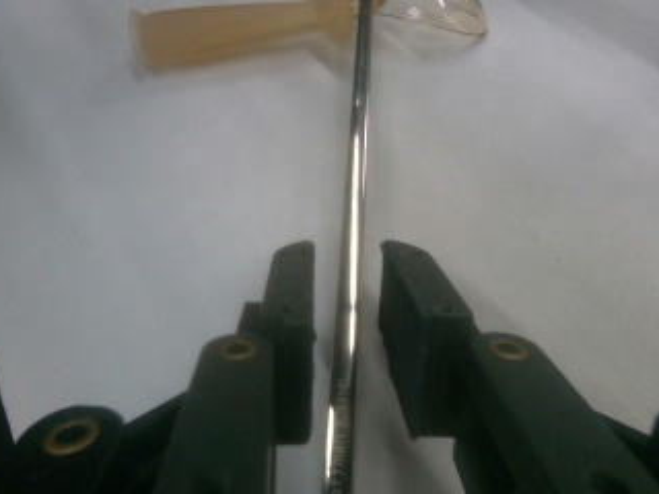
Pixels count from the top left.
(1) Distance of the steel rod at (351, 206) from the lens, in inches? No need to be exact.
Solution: roughly 5 inches
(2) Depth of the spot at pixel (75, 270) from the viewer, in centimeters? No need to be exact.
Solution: roughly 13 centimeters
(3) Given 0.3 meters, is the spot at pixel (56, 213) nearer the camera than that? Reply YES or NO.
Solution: YES
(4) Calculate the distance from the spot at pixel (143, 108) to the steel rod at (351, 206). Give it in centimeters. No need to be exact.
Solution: roughly 9 centimeters
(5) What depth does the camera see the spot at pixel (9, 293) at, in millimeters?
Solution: roughly 129 millimeters
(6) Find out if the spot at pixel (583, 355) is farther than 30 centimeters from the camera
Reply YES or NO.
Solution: NO
